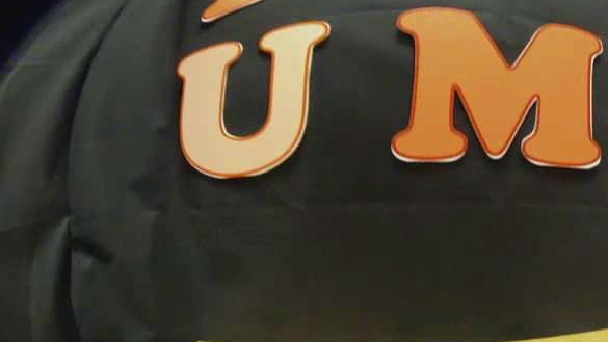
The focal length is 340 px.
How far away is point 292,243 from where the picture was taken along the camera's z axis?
57.9cm

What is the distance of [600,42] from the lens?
428 mm

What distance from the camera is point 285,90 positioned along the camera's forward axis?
603 mm

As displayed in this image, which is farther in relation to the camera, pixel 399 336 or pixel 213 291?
pixel 213 291

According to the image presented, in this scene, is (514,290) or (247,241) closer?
(514,290)

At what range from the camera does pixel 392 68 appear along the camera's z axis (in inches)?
21.60

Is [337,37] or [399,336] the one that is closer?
[399,336]

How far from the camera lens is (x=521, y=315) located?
44.2 centimetres

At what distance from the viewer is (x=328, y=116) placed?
571mm

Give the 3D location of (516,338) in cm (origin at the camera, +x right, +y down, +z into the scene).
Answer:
(37.4, 34.4, 44.0)

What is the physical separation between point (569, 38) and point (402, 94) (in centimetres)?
35.6

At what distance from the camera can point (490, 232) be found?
0.474m

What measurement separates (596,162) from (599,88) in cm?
17.4

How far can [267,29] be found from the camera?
0.638 meters

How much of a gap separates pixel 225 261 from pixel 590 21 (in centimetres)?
92.1

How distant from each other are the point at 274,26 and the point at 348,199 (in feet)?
1.415

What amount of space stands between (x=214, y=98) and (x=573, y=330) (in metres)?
0.889

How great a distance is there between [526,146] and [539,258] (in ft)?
0.751

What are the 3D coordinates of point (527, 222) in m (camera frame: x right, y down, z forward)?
(0.367, 0.086, 0.454)

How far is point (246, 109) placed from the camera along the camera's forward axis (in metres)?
0.629

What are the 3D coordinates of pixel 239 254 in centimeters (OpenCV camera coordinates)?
(-12.9, 16.6, 61.3)
